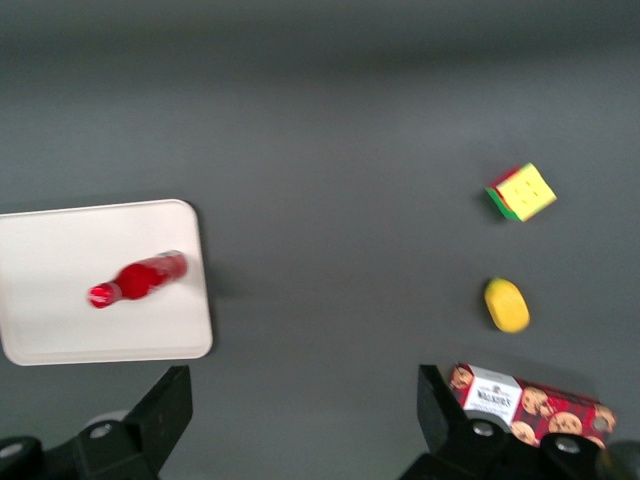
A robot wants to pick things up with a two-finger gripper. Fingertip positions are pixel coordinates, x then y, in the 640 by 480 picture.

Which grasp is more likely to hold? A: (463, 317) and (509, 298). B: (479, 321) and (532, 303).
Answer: B

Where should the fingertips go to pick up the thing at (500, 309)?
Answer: [[479, 314], [524, 292]]

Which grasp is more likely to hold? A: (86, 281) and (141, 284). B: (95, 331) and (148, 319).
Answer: A

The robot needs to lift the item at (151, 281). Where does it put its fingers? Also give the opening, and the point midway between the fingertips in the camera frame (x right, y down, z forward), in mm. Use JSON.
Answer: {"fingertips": [[113, 275], [123, 305]], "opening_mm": 38, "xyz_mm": [-243, 59, 452]}

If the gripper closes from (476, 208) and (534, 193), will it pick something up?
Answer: No

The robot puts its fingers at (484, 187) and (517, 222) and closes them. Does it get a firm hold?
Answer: Yes

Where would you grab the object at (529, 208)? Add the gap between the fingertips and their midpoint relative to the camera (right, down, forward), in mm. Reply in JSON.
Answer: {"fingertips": [[521, 222], [524, 160]], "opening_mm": 89, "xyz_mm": [288, -70, 556]}

